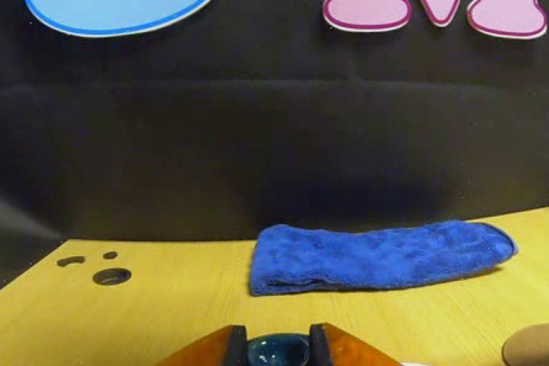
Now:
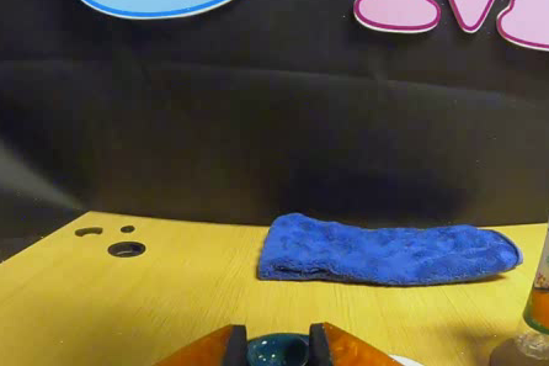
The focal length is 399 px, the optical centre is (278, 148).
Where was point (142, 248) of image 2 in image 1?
[127, 274]
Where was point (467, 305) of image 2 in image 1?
[467, 301]
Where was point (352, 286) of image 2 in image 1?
[349, 293]
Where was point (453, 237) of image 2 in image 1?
[444, 233]
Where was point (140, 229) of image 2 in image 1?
[124, 255]
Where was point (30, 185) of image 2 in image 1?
[6, 217]
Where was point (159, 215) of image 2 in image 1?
[141, 238]
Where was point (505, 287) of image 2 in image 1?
[503, 279]
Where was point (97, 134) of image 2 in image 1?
[69, 159]
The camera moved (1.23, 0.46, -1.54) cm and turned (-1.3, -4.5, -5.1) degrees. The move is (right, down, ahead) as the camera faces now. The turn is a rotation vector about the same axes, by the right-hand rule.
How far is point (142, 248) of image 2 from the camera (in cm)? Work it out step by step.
In image 1: (127, 274)
Lens distortion: too large to triangulate
Depth by eye ≈ 54.3 cm
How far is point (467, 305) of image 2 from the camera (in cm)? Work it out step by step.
In image 1: (467, 301)
Lens distortion: too large to triangulate
Depth by eye ≈ 38.5 cm
